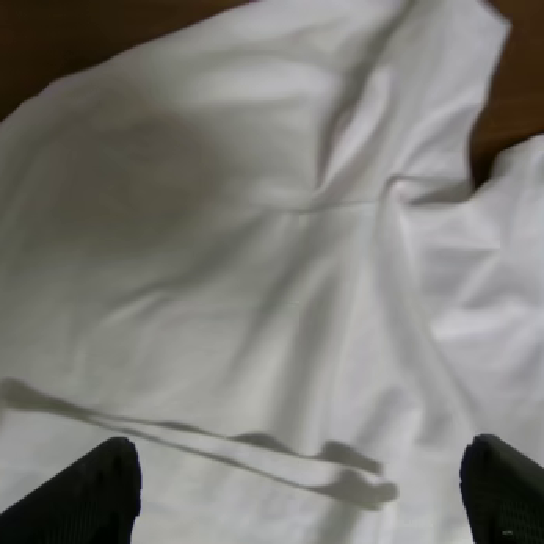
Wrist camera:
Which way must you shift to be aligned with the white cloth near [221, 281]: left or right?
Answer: left
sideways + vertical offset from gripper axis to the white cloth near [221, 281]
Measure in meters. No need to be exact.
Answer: 0.03 m left, 0.02 m down
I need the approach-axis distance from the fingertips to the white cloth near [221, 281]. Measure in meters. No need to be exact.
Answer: 0.12 m
